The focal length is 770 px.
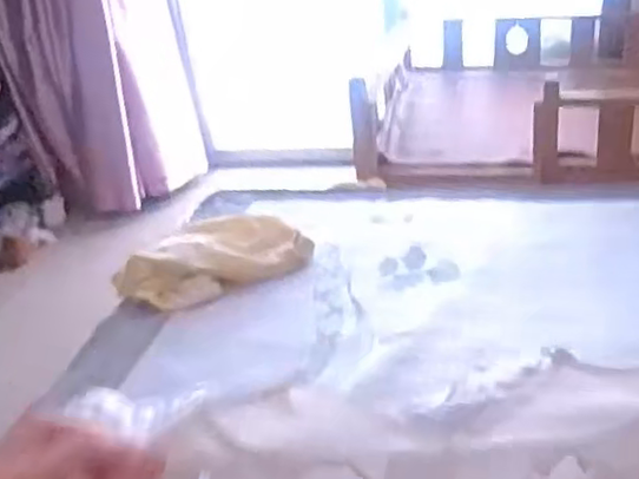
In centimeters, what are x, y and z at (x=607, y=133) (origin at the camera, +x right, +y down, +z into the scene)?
(74.4, -27.4, 190.3)

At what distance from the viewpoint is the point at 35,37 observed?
108.03 inches

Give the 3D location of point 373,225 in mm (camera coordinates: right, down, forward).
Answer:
(118, -29, 1653)

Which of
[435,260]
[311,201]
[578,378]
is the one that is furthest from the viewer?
[311,201]

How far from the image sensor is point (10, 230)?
9.158ft

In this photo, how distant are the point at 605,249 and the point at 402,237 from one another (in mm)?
415

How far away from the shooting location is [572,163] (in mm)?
1959

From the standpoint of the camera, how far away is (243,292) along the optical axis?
4.882ft

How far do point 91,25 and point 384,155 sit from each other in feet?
3.95

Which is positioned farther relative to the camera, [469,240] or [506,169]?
[506,169]

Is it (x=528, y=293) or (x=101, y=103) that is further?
(x=101, y=103)

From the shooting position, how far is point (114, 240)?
271.6cm

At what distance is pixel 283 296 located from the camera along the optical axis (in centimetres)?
144.0

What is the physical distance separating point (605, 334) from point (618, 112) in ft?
2.88

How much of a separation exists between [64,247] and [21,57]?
65.0 cm

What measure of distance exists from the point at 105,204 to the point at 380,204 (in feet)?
4.55

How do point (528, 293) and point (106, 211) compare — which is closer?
point (528, 293)

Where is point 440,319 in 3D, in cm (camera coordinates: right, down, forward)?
(21.1, 13.9, 132.0)

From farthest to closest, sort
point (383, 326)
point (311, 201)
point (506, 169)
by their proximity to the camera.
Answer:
1. point (506, 169)
2. point (311, 201)
3. point (383, 326)

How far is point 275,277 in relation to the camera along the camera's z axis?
1.52 m

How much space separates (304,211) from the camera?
1.74 meters

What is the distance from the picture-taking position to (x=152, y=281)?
4.966ft

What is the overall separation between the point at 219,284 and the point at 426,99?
147.5 centimetres
